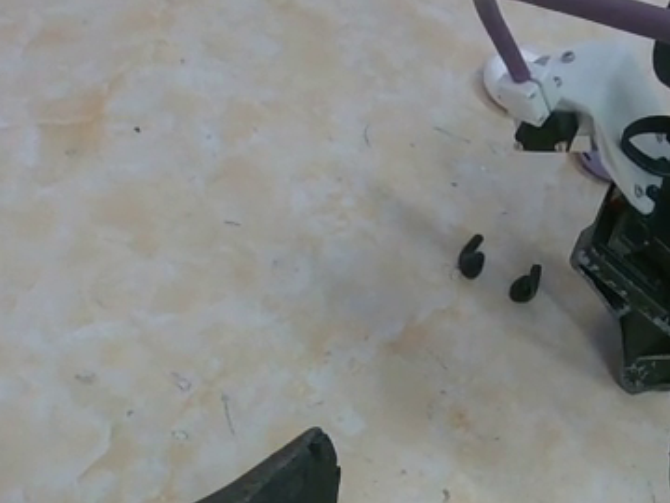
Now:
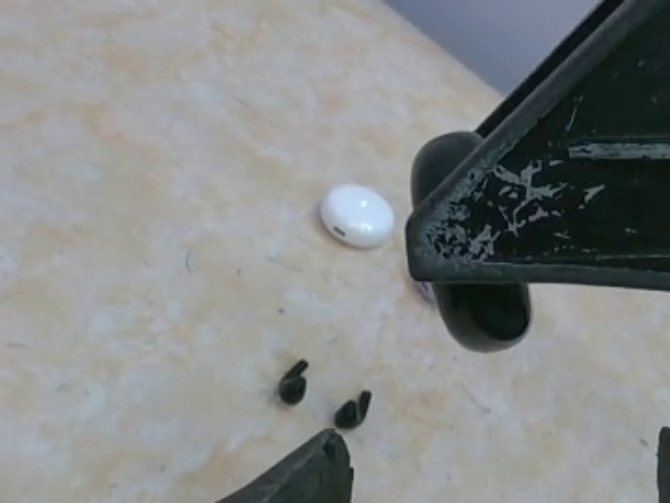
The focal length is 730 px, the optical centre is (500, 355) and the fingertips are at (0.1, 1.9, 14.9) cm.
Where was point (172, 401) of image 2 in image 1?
[367, 275]
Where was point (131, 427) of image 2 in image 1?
[336, 300]
